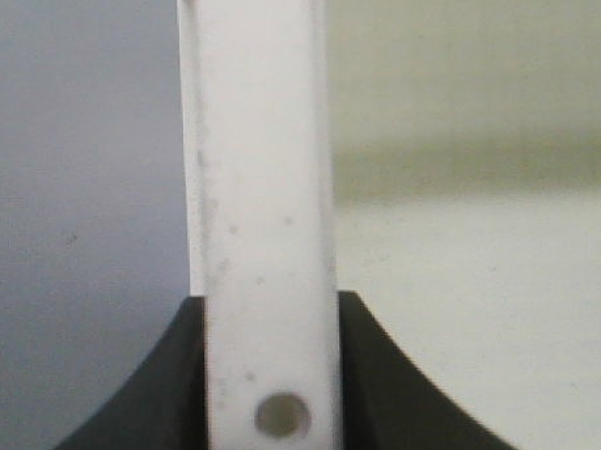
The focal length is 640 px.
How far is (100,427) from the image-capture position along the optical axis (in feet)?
0.254

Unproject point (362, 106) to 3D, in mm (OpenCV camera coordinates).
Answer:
(28, -53, 290)

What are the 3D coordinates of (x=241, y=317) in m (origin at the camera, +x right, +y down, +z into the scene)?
(-0.008, 0.012, 0.083)

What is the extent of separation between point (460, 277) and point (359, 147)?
73mm

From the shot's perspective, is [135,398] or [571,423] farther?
[571,423]

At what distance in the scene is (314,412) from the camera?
8.3cm

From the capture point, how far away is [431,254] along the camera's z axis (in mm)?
290

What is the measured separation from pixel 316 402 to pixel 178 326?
3.0 centimetres

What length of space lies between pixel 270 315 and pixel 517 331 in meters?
0.244

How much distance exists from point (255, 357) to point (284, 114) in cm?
3.2

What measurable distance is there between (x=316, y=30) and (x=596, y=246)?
26.1 cm

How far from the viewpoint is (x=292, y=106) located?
8.5 centimetres

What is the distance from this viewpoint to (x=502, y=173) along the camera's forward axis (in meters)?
0.292

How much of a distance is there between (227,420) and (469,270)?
23.0cm

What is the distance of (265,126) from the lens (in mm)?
85

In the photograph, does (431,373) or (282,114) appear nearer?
(282,114)

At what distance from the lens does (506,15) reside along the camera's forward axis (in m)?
0.308

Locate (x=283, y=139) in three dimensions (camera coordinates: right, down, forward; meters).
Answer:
(-0.002, -0.011, 0.085)

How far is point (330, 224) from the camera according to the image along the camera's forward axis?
8.7 centimetres

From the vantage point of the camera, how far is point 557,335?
0.308m

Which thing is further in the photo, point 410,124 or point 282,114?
point 410,124
